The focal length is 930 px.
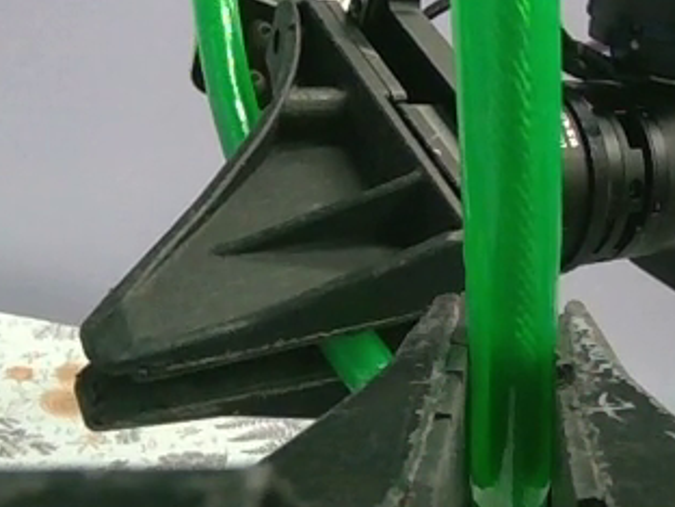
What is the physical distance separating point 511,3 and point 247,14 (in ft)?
0.617

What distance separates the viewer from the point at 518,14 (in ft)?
0.342

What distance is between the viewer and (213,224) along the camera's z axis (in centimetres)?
20.6

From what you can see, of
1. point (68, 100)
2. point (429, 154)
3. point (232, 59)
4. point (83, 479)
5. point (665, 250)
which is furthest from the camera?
point (68, 100)

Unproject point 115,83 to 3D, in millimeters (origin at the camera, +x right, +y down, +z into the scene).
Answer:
(-180, -143, 817)

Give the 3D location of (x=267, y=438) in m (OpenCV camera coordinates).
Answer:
(-0.049, 0.139, 0.733)

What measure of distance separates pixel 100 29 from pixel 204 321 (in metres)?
0.668

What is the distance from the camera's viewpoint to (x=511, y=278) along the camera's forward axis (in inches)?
4.44

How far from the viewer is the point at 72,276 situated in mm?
887

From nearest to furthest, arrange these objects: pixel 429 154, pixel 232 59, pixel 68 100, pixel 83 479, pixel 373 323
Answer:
pixel 83 479 < pixel 373 323 < pixel 429 154 < pixel 232 59 < pixel 68 100

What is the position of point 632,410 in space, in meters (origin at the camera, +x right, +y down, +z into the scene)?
(0.031, 0.016, 0.094)

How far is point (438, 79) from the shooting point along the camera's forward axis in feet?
0.786

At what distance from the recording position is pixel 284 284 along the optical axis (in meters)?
0.197

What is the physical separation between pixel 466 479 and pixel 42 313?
0.820 m

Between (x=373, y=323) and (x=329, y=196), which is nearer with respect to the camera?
(x=373, y=323)

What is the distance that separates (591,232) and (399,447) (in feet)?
0.588

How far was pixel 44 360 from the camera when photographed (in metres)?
0.804

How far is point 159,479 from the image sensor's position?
37mm

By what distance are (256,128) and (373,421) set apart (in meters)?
0.138

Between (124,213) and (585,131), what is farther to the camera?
(124,213)

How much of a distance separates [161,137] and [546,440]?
0.740m

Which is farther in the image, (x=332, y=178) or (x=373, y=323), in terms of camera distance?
(x=332, y=178)

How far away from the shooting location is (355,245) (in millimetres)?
210
